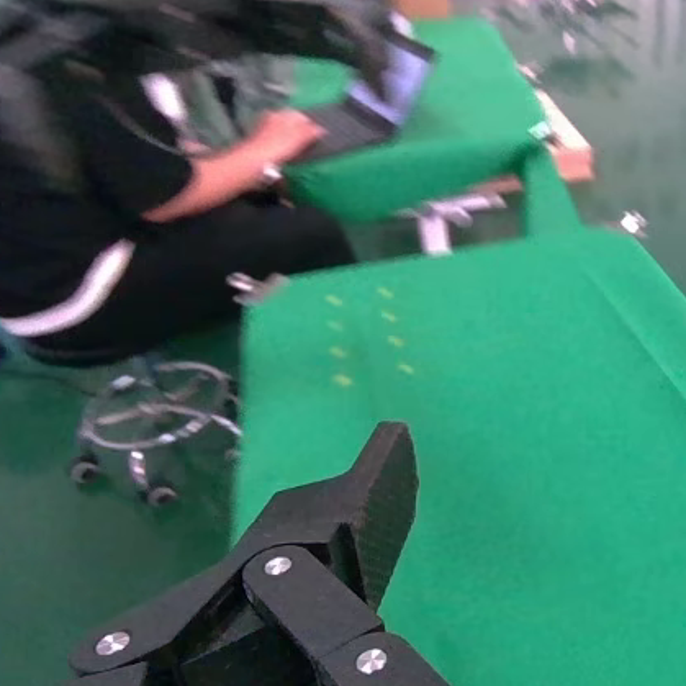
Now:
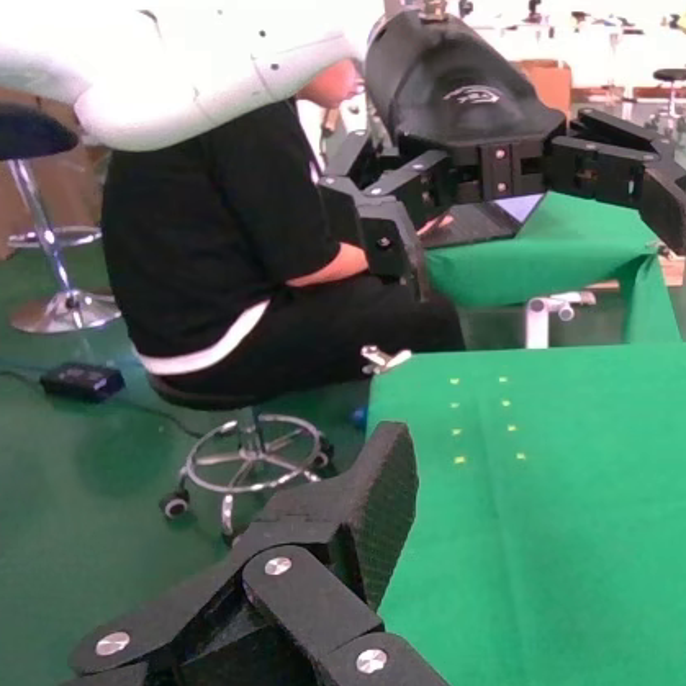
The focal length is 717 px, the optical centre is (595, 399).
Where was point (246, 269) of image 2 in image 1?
[93, 209]
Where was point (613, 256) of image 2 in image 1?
[500, 150]
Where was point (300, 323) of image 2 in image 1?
[172, 261]
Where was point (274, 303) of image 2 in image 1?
[137, 244]
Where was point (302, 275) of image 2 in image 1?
[160, 210]
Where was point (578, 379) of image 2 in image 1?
[467, 282]
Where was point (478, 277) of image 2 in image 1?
[360, 189]
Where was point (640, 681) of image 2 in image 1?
[534, 577]
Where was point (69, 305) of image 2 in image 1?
out of view
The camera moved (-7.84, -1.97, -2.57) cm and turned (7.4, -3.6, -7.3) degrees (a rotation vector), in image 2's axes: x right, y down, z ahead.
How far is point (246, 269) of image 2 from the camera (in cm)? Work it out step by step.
Same point in image 1: (93, 209)
Lens distortion: too large to triangulate
Depth by eye ≈ 120.7 cm
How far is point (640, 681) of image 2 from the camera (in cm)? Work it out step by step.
Same point in image 1: (534, 577)
Lens distortion: small
Without the rotation = (534, 577) rotated by (-7.4, 3.6, 7.3) degrees = (549, 671)
Parallax in x = 549 - 640 = -91 px
Pixels from centre = 549 - 595 = -46 px
Depth = (focal length · move right - pixels from centre · move ahead) / parallax = (717 · (-7.84) - (-46) · (-2.57)) / (-91) = (-5621.28 - 118.22) / (-91) = -5739.5 / (-91) = 63.1 cm
